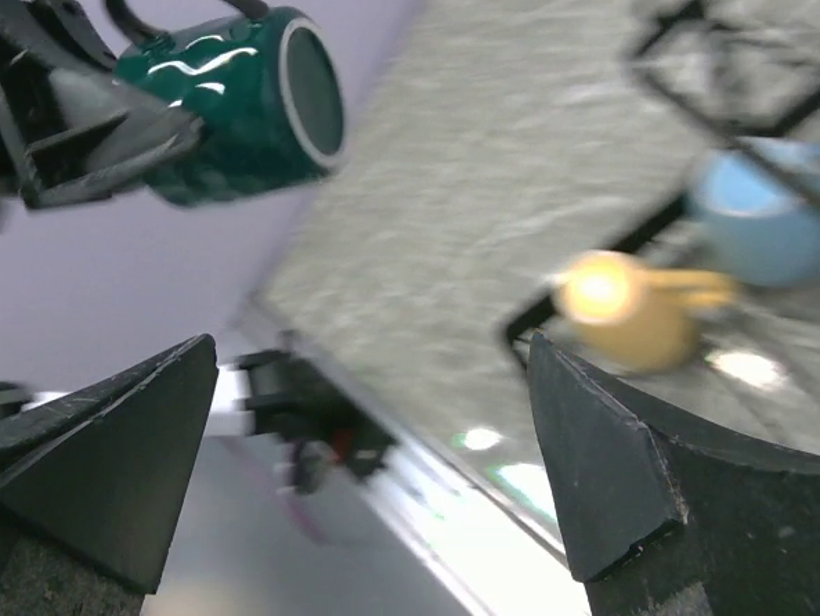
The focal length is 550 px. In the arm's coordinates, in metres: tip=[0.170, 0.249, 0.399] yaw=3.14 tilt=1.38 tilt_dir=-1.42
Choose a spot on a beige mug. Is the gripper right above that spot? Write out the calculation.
Beige mug: pixel (631, 310)
Going straight down, the gripper lands at: (703, 473)
Error right in the image ≈ 0.002 m
Error up in the image ≈ 0.095 m
Image right, in the arm's axes = (cos(yaw), sin(yaw)) = (cos(3.14), sin(3.14)) = (-1.000, 0.002)
Image up, in the arm's axes = (-sin(yaw), cos(yaw)) = (-0.002, -1.000)
Move = error right · image right + error up · image up = 0.002 · (-1.000, 0.002) + 0.095 · (-0.002, -1.000) = (-0.002, -0.095) m
Goal = tip + move = (0.170, 0.249) + (-0.002, -0.095) = (0.168, 0.154) m
Length of the move = √((-0.002)² + (-0.095)²) = 0.095 m
Lined up (within 0.02 m)? 0.095 ≥ 0.02, so no
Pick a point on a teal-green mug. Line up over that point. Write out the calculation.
Teal-green mug: pixel (253, 69)
Going straight down, the gripper lands at: (703, 473)
Error right in the image ≈ -0.052 m
Error up in the image ≈ 0.126 m
Image right, in the arm's axes = (cos(yaw), sin(yaw)) = (cos(3.14), sin(3.14)) = (-1.000, 0.002)
Image up, in the arm's axes = (-sin(yaw), cos(yaw)) = (-0.002, -1.000)
Move = error right · image right + error up · image up = -0.052 · (-1.000, 0.002) + 0.126 · (-0.002, -1.000) = (0.052, -0.126) m
Goal = tip + move = (0.170, 0.249) + (0.052, -0.126) = (0.222, 0.123) m
Length of the move = √(0.052² + (-0.126)²) = 0.136 m
Already lined up (within 0.02 m)? 0.136 ≥ 0.02, so no
